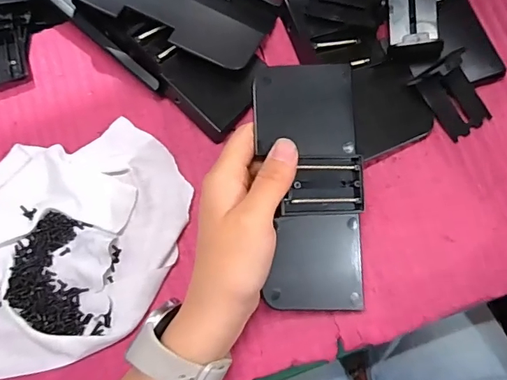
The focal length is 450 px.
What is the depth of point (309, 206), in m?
0.289
